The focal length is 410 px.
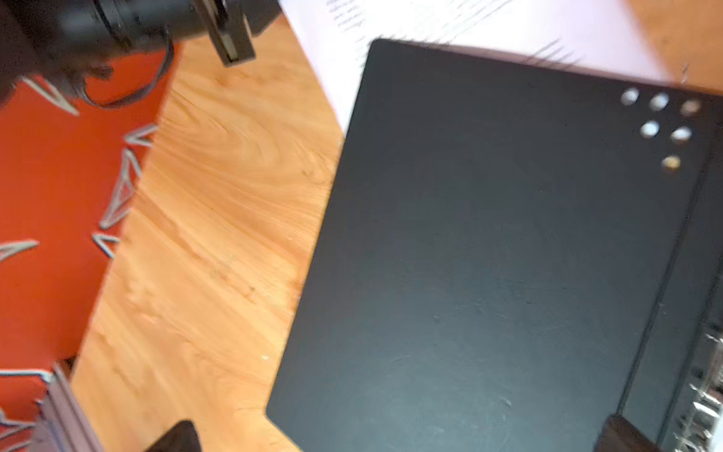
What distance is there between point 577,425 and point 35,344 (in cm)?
67.9

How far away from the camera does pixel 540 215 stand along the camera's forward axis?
0.245 m

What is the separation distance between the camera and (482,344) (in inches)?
10.23

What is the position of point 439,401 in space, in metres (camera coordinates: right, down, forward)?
(0.053, 0.107, 0.274)

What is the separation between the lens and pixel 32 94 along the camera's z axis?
506mm

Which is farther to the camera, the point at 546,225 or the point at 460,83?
the point at 460,83

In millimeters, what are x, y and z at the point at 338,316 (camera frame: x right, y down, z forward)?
(-17, 66, 334)

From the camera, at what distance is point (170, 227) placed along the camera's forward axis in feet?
1.645

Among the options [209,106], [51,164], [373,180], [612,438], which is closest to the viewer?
[612,438]

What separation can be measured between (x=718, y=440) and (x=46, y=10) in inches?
16.83

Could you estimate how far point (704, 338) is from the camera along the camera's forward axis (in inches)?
7.52

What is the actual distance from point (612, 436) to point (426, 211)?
8.49 inches

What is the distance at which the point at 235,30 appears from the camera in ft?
0.996

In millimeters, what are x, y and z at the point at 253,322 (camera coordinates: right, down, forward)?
(-96, 82, 395)

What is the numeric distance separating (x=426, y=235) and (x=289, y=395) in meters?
0.174

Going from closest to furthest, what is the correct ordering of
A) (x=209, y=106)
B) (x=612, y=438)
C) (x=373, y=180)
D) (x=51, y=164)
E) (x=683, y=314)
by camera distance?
(x=612, y=438) < (x=683, y=314) < (x=373, y=180) < (x=209, y=106) < (x=51, y=164)

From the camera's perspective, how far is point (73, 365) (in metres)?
0.642

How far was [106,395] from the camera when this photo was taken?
539 mm

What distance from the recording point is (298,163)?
384 mm

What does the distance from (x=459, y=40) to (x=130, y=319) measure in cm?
47.6

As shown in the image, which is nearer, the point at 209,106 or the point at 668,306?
the point at 668,306

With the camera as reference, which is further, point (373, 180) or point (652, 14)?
point (373, 180)

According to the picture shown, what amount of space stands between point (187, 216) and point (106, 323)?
19.6cm
